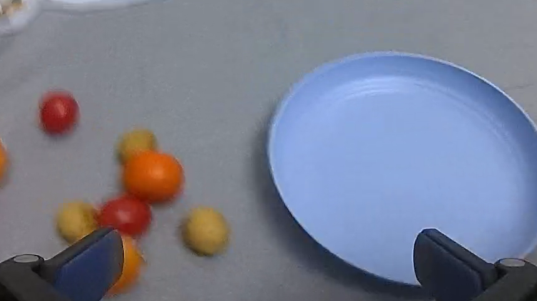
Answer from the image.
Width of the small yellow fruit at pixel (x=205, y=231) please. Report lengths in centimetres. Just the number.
3.0
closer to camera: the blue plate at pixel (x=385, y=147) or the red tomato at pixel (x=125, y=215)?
red tomato
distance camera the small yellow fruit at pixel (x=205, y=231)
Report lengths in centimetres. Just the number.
27.0
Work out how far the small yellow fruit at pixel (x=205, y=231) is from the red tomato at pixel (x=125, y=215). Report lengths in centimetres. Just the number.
5.0
